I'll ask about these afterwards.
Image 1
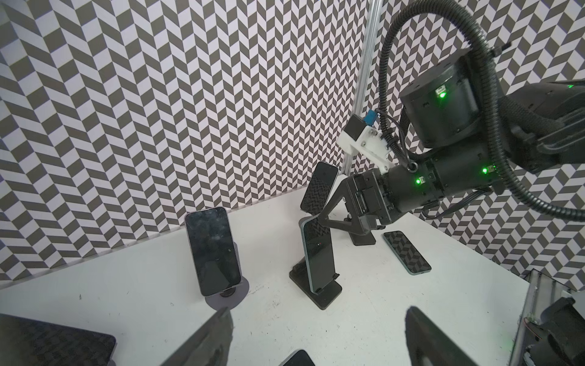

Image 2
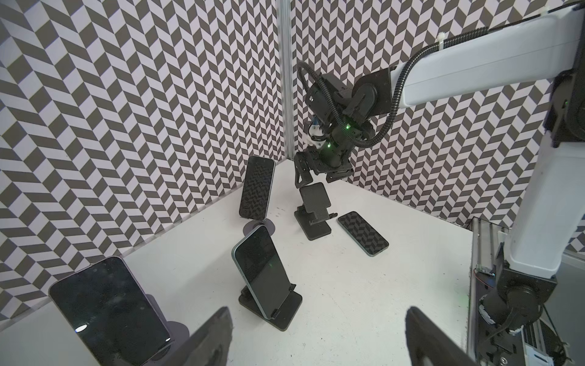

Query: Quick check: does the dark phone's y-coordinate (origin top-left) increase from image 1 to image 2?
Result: no
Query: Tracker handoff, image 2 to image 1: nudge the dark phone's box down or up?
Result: down
